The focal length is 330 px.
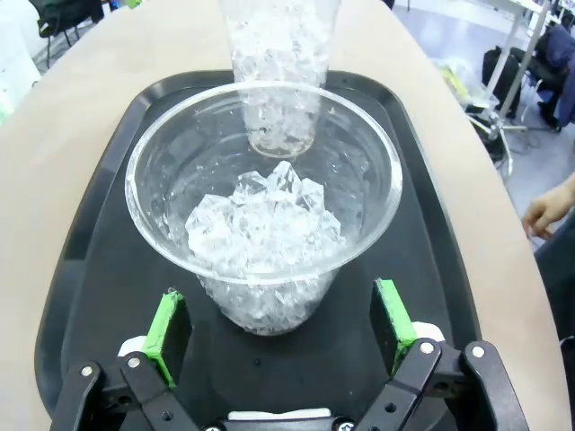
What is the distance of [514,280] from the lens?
0.639 ft

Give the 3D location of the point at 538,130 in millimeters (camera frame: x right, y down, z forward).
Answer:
(1695, -616, 1701)

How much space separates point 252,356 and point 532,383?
0.175m

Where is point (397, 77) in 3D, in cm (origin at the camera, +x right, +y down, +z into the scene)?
(13.2, -17.7, 36.1)

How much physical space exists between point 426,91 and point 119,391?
400mm

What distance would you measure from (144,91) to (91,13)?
2029mm

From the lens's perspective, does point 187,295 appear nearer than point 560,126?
Yes

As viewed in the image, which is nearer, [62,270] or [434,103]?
[62,270]

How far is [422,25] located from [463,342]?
11.655 ft

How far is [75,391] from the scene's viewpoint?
6.9cm

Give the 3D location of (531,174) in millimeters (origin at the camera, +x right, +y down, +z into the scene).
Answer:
(1285, -246, 1389)

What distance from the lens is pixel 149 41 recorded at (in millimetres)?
417

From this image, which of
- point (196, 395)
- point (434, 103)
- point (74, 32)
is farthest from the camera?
point (74, 32)

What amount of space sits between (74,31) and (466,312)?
324.4cm

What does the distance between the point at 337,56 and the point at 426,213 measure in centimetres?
27.0

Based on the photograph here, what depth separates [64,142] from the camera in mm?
279

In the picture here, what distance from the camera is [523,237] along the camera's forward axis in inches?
8.58

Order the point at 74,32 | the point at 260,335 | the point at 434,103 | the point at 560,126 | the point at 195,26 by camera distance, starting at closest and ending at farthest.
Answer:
the point at 260,335, the point at 434,103, the point at 195,26, the point at 560,126, the point at 74,32

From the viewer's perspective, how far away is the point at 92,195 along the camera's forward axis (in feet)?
0.720

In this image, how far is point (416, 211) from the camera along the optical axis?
0.223 meters

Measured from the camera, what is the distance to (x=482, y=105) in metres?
1.746

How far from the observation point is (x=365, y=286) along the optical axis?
0.185 metres
